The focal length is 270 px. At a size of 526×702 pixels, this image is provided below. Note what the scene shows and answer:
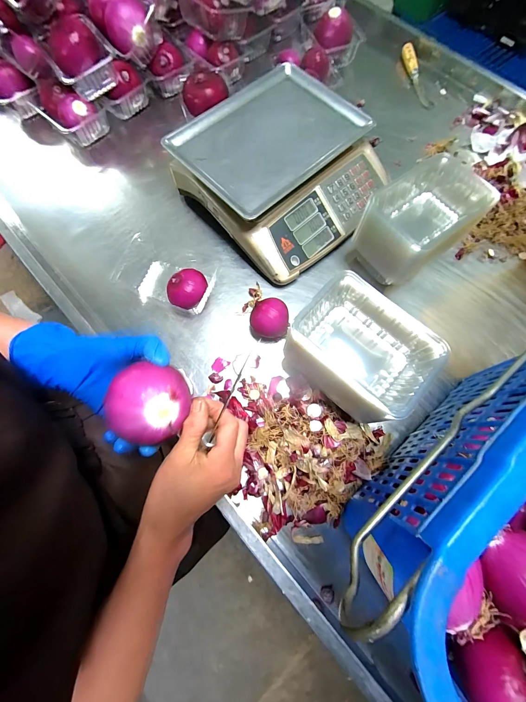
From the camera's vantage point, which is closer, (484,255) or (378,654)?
(378,654)

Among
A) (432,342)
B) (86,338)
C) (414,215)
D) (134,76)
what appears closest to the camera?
(86,338)

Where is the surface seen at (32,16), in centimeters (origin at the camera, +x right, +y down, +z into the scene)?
(-45.6, -66.0, 54.1)

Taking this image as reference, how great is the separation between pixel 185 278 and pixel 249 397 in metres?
0.236

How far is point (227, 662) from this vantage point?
100.5 centimetres

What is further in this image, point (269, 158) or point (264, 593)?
point (264, 593)

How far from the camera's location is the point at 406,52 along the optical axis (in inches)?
28.92

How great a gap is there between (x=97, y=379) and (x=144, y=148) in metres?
0.709

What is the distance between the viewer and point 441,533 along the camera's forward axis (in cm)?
18.1

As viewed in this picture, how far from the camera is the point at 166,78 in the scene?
659 mm

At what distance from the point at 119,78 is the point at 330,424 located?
2.811 feet

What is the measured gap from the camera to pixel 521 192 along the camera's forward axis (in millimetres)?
566

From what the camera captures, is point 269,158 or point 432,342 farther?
point 269,158

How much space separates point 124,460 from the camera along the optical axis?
306 millimetres

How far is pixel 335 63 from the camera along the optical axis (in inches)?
28.85

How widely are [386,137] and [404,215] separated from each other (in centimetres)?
30.7

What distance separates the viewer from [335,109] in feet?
1.814

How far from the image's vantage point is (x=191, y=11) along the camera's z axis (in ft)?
2.228

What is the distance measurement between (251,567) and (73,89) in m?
1.515

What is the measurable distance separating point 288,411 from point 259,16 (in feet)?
3.186

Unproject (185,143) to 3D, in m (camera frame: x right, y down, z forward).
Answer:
(-0.144, -0.386, 0.510)

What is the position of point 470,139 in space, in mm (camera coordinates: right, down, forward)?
(494, -502, 651)

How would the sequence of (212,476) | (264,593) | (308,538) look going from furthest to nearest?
1. (264,593)
2. (308,538)
3. (212,476)
